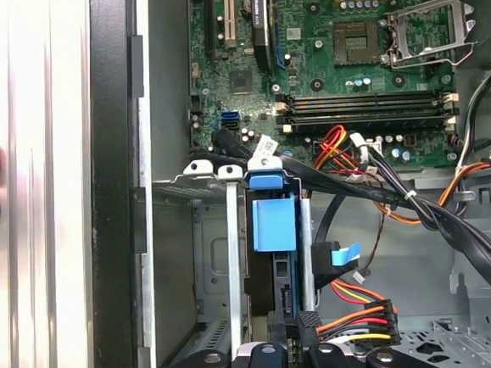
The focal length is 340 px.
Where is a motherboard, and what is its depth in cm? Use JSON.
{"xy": [291, 64], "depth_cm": 31.6}
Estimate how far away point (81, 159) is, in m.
0.341
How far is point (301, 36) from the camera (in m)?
0.317
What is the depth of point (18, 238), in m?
0.341
